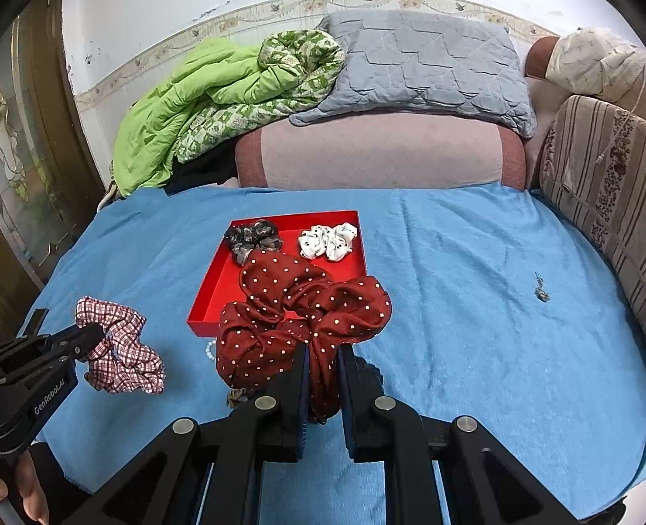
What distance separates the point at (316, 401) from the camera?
10.8 cm from the camera.
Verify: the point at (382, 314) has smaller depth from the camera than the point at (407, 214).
Yes.
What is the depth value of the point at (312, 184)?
The point at (312, 184) sits about 66.6 cm away.
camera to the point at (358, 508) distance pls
Roughly 16.1 cm.
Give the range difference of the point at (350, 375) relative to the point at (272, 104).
Just about -49.6 cm.
